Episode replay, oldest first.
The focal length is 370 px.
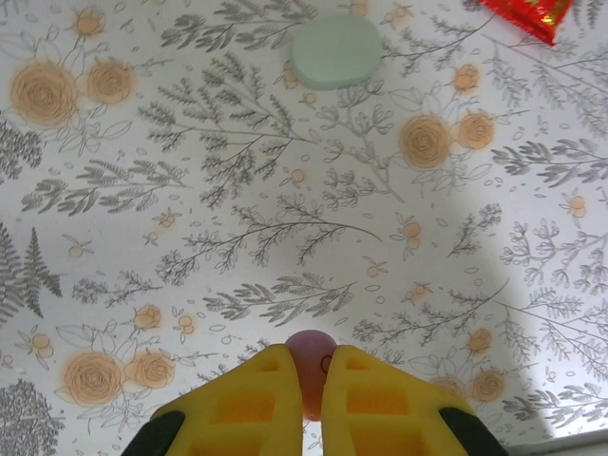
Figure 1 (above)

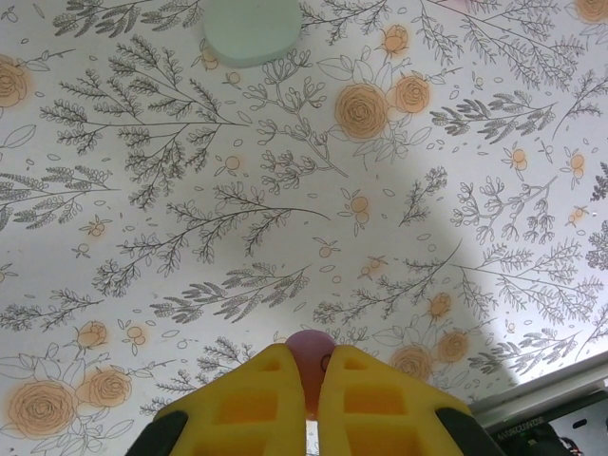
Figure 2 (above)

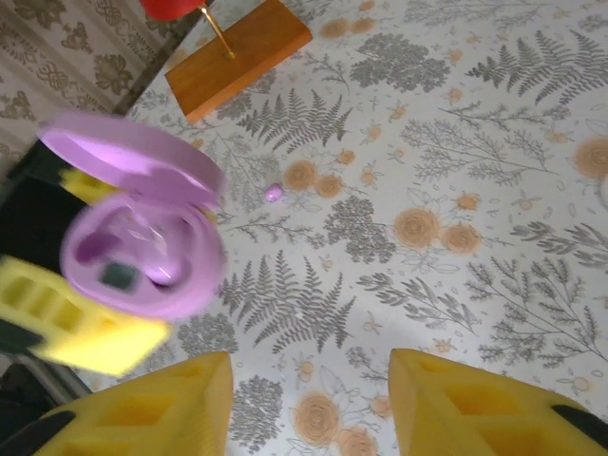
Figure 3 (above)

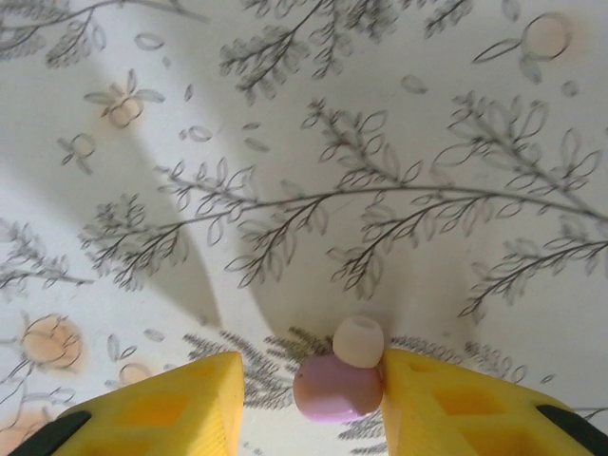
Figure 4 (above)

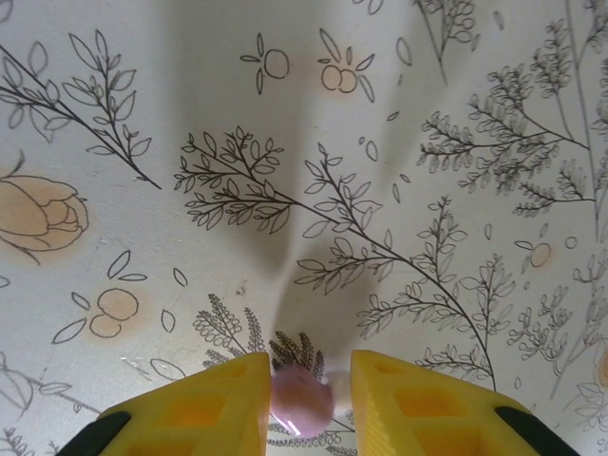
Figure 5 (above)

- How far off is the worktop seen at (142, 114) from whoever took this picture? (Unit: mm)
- Around 73 millimetres.
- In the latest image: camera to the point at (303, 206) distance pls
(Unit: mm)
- 91 millimetres from the camera.
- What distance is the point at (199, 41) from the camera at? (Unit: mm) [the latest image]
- 72 millimetres from the camera.
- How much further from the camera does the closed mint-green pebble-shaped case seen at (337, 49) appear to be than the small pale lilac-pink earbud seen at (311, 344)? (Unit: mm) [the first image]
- Around 147 millimetres deeper.
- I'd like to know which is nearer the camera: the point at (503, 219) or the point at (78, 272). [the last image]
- The point at (78, 272), it seems.
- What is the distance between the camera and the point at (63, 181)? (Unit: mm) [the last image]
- That's 72 millimetres.
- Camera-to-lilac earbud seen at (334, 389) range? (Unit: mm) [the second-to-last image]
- Its depth is about 88 millimetres.
